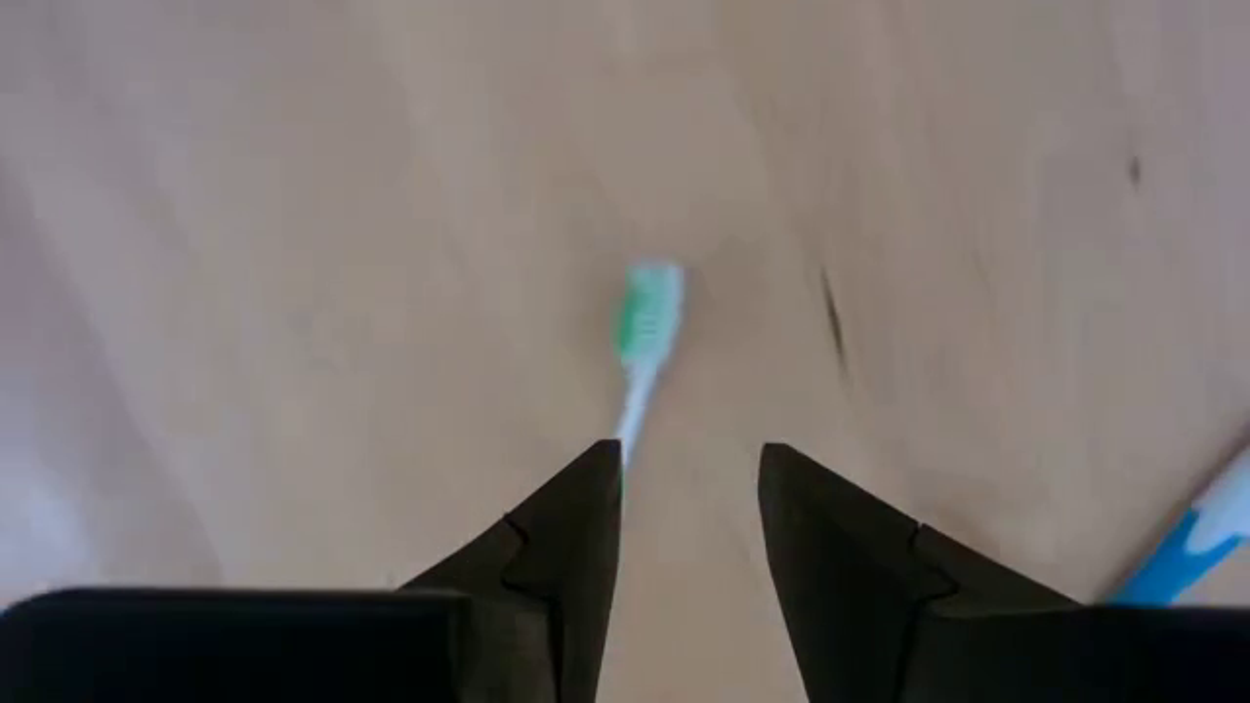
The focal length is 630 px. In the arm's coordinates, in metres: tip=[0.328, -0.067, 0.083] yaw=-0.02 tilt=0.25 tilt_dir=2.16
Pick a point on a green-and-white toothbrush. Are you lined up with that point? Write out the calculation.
Green-and-white toothbrush: at (649, 319)
Where the gripper would land: (706, 376)
Offset right in the picture ≈ -0.018 m
Offset up in the picture ≈ 0.018 m
Picture right, in the arm's axes = (cos(yaw), sin(yaw)) = (cos(-0.02), sin(-0.02)) = (1.000, -0.020)
Picture up, in the arm's axes = (-sin(yaw), cos(yaw)) = (0.020, 1.000)
Move = offset right × picture right + offset up × picture up = -0.018 × (1.000, -0.020) + 0.018 × (0.020, 1.000) = (-0.018, 0.018) m
New position = tip + move = (0.328, -0.067) + (-0.018, 0.018) = (0.310, -0.049) m
Distance to move = √((-0.018)² + 0.018²) = 0.025 m
Lined up (within 0.02 m)? 0.025 ≥ 0.02, so no
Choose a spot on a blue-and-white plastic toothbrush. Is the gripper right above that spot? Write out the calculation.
Blue-and-white plastic toothbrush: at (1213, 528)
Where the gripper would land: (706, 376)
Offset right in the picture ≈ 0.147 m
Offset up in the picture ≈ -0.040 m
Picture right, in the arm's axes = (cos(yaw), sin(yaw)) = (cos(-0.02), sin(-0.02)) = (1.000, -0.020)
Picture up, in the arm's axes = (-sin(yaw), cos(yaw)) = (0.020, 1.000)
Move = offset right × picture right + offset up × picture up = 0.147 × (1.000, -0.020) + (-0.040) × (0.020, 1.000) = (0.146, -0.043) m
New position = tip + move = (0.328, -0.067) + (0.146, -0.043) = (0.474, -0.110) m
Distance to move = √(0.146² + (-0.043)²) = 0.152 m
Lined up (within 0.02 m)? 0.152 ≥ 0.02, so no
